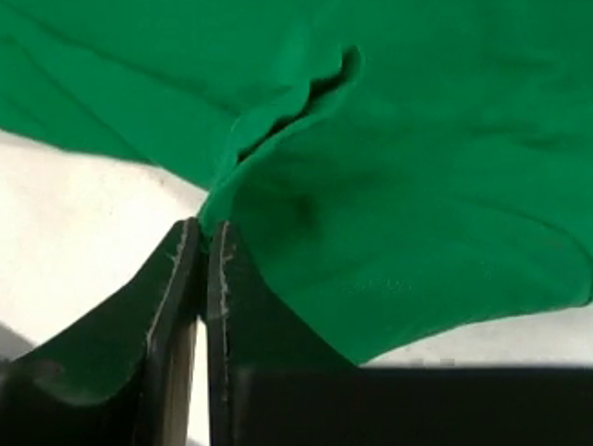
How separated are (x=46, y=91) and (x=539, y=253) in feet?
1.01

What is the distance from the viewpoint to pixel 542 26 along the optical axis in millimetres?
343

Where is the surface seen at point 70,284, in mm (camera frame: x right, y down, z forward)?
(-146, 40, 455)

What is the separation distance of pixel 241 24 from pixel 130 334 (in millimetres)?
339

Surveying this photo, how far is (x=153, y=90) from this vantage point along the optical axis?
416mm

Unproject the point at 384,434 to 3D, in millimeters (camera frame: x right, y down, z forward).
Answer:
(4, 10, 34)

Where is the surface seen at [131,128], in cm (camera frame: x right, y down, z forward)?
(-9.8, -5.7, 41.7)

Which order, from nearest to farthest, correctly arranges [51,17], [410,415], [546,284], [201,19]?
[410,415] < [546,284] < [201,19] < [51,17]

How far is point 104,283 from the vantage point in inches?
17.50

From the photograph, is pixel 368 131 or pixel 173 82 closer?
pixel 368 131

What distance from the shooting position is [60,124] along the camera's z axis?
0.44 m

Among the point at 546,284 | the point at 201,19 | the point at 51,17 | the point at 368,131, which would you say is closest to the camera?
the point at 546,284

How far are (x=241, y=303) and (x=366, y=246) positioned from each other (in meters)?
0.26

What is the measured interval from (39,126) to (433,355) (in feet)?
0.91

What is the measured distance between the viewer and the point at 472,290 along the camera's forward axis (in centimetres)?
33.4

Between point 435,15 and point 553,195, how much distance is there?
0.348ft

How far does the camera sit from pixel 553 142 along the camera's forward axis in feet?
1.12

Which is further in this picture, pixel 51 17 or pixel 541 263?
pixel 51 17

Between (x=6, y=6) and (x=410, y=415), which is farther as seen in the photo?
(x=6, y=6)

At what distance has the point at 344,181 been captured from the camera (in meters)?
0.37

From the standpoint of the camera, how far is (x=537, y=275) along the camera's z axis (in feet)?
1.07

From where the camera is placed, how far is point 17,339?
47.4 cm

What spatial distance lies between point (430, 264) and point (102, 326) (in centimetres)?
26.8
